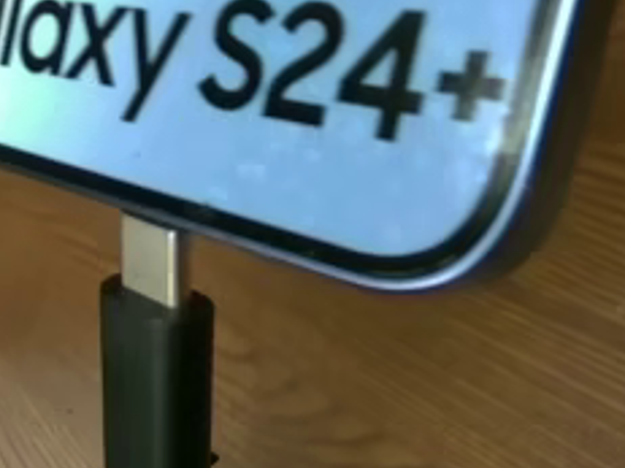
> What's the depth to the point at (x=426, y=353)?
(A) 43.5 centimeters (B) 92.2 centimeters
A
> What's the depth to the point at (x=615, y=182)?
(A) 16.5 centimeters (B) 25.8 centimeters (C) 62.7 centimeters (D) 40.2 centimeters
D
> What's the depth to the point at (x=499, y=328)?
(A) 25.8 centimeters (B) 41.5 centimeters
B
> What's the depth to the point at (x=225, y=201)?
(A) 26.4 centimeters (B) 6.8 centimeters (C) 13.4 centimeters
B
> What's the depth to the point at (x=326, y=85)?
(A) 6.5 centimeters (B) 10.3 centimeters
A
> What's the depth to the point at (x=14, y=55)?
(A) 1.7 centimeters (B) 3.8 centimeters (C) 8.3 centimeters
C
